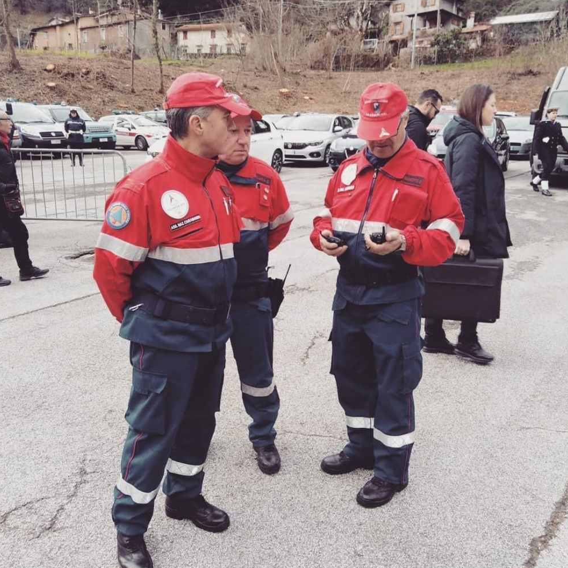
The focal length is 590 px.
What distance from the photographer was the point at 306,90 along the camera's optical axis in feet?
146

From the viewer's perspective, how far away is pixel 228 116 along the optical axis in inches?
90.5

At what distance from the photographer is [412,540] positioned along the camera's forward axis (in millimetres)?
2638

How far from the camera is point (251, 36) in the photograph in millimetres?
48176

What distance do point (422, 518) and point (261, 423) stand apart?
3.14ft

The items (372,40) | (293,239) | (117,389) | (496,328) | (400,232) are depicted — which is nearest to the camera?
(400,232)

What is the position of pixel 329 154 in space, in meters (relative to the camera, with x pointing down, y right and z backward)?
(-3.72, 1.31, -16.94)

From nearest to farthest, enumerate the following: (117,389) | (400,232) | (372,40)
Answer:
(400,232), (117,389), (372,40)

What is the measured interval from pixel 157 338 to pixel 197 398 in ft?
1.43

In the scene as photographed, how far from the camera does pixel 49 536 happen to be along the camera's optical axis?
2628mm

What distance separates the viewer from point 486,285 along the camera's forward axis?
14.0 ft

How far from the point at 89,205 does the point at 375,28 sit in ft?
194

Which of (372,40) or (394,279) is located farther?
(372,40)

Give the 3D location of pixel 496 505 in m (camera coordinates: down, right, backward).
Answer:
(1.08, 1.04, -2.89)

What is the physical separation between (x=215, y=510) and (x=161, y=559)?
0.32 meters

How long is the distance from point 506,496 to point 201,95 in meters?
2.39

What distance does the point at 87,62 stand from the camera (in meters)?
39.8

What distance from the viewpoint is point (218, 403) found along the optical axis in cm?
269

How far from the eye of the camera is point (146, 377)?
230 cm

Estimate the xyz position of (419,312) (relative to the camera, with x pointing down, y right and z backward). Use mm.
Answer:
(144, 673, -2933)

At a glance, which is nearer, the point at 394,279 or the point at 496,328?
the point at 394,279

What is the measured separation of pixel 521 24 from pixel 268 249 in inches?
2494

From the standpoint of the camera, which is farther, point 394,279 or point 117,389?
point 117,389
